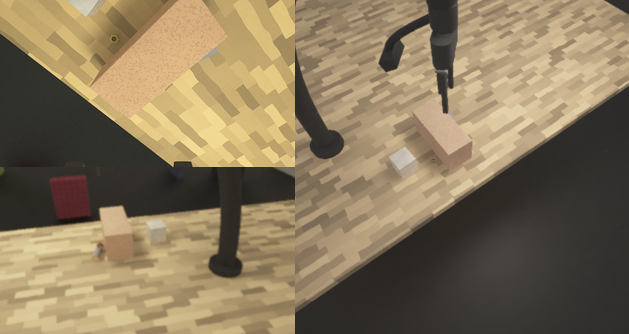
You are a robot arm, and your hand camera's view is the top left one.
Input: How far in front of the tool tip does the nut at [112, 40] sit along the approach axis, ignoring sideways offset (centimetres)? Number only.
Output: 20.9
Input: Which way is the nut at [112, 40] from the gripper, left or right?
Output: left
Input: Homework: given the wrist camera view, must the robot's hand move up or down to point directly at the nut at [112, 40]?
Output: up
